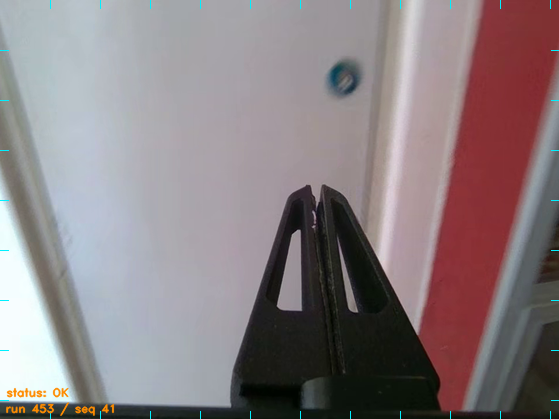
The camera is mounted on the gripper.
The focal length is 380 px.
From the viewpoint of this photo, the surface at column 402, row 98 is 0.59 m away.
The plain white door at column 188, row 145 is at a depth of 0.57 m.
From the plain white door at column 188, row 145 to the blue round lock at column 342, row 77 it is 0.26 m.
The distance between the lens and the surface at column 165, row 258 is 0.63 m.
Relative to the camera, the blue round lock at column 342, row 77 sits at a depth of 0.58 m.
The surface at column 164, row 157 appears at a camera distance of 0.57 m.
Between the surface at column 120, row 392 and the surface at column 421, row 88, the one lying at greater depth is the surface at column 120, row 392.
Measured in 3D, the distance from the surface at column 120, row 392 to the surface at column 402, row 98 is 0.74 m.
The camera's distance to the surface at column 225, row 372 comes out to 0.76 m.
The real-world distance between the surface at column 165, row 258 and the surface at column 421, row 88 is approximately 0.49 m.
